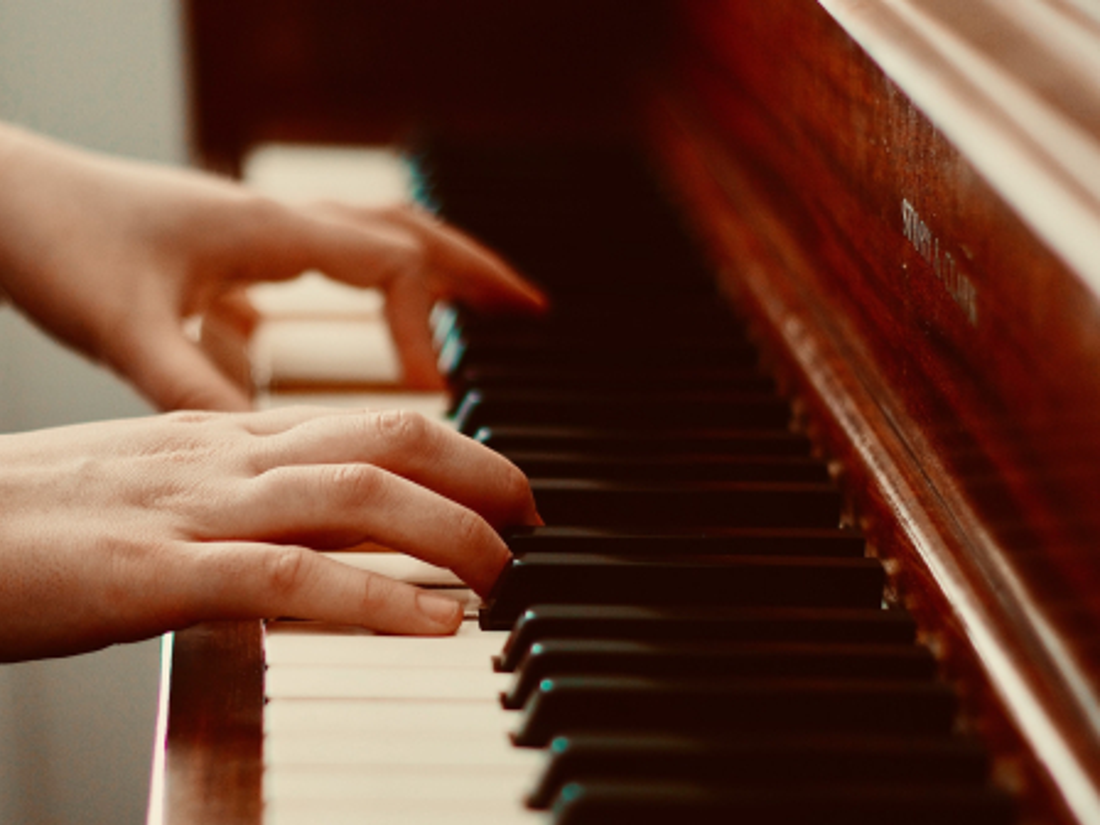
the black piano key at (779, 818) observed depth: 39 cm
